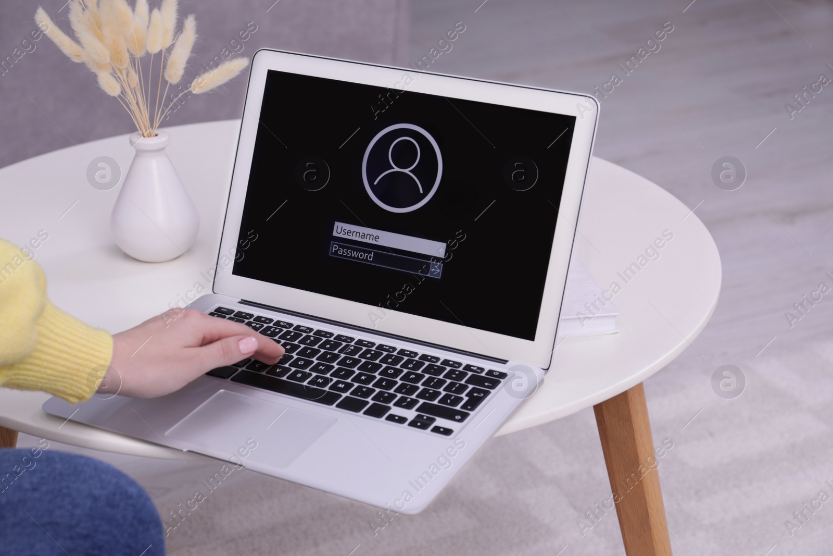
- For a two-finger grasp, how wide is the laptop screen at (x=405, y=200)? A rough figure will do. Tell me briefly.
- I'd put it at 26 cm.
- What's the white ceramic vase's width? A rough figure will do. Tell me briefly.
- Somewhere near 7 cm.
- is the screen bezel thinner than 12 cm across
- nope
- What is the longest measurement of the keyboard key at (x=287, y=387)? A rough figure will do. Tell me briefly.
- Around 8 cm long.
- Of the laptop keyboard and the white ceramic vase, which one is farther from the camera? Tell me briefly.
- The white ceramic vase is the farther one.
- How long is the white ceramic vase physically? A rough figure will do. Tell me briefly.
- close to 11 cm
